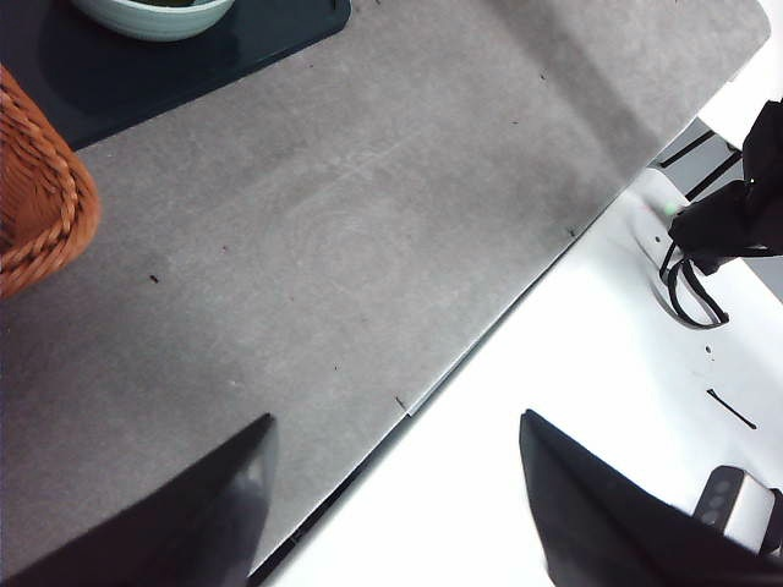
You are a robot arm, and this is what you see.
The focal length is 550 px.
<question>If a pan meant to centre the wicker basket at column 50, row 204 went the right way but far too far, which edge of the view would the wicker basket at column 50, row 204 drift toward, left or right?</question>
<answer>right</answer>
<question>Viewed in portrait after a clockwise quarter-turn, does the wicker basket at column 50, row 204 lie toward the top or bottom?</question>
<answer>top</answer>
